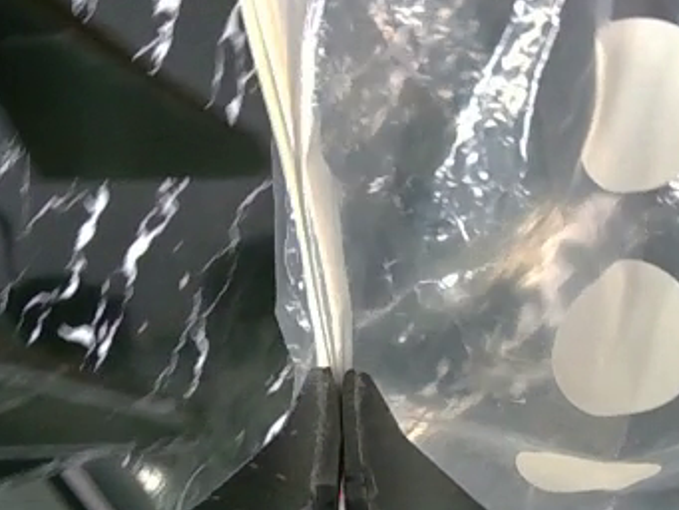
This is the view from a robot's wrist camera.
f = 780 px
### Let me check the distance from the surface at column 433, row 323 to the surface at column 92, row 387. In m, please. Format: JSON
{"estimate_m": 0.127}

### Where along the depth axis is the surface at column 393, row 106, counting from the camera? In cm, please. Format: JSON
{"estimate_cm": 25.3}

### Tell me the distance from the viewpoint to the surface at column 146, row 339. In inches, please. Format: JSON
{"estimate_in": 13.1}

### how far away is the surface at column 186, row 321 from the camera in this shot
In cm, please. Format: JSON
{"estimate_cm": 32.2}

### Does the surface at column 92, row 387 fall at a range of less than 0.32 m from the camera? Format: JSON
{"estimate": true}

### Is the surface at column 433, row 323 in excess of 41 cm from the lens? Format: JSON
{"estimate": false}

